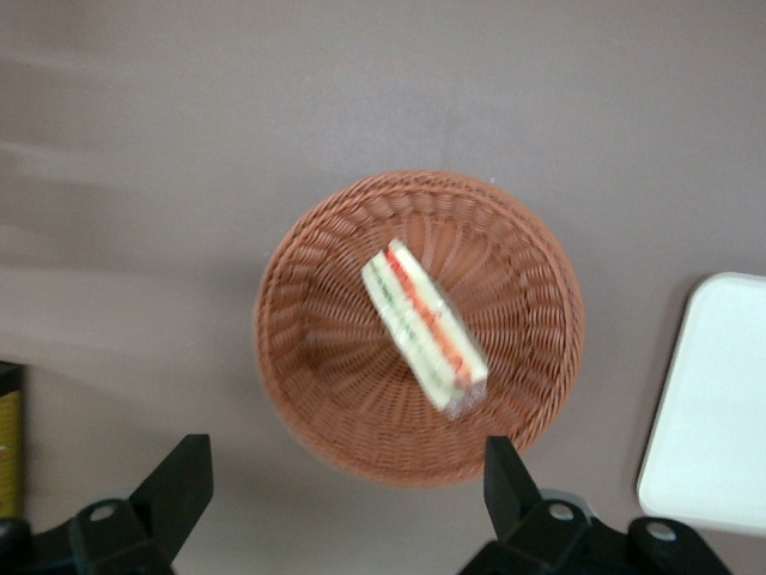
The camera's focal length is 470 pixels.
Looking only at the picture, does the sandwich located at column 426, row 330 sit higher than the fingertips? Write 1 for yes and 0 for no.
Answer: 1
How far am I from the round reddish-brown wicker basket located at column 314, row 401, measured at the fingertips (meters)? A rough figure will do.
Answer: roughly 0.30 m
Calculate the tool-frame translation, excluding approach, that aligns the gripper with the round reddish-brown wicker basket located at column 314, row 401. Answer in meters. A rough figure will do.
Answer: left: 0.06 m / down: 0.10 m
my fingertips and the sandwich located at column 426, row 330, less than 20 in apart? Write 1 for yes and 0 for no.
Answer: 1
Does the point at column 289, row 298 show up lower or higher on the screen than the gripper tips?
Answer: higher
